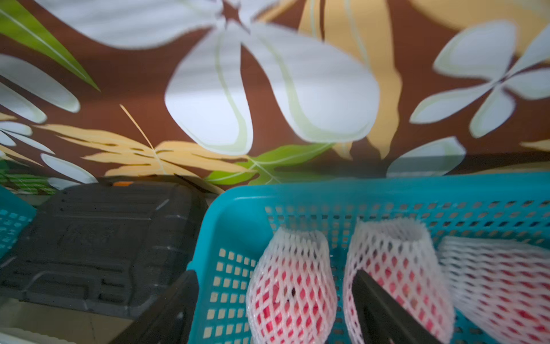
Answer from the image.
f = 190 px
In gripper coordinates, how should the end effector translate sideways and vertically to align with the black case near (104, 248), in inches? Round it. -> Left 8 in, then down 3 in
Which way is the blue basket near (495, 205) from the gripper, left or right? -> Right
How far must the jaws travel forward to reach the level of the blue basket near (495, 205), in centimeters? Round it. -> Around 6 cm
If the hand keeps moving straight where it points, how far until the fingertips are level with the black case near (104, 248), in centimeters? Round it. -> Around 9 cm
